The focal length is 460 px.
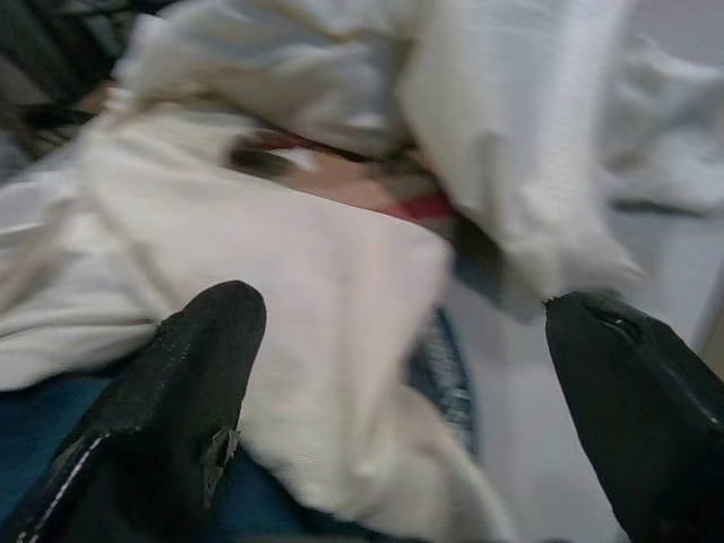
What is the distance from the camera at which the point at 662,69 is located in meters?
0.209

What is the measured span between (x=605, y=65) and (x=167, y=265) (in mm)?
205

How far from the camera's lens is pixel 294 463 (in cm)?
13.1

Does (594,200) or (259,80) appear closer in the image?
(594,200)

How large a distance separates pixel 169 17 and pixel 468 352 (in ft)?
0.805

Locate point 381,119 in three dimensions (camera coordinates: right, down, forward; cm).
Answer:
(0.8, -8.3, 25.3)

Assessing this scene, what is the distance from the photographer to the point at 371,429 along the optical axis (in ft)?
0.447

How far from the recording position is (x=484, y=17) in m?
0.195

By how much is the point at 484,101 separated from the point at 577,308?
127mm

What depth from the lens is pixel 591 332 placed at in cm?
8.4

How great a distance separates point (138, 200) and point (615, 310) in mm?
212

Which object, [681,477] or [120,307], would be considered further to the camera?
[120,307]

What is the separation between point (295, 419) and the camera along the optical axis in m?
0.139

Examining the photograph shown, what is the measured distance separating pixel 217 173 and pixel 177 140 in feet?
0.182

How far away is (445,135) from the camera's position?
20.0 cm

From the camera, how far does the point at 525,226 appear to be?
18.4cm

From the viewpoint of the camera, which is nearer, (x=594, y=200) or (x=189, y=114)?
(x=594, y=200)

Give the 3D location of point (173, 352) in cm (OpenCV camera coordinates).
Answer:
(-2.9, 1.2, 6.9)

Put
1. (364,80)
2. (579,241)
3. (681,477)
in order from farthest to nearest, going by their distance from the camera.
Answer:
(364,80)
(579,241)
(681,477)

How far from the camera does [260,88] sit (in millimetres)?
270

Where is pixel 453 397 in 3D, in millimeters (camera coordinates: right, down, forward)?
(34, 50, 183)

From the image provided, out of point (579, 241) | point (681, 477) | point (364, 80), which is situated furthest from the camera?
point (364, 80)

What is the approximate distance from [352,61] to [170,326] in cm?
20.4
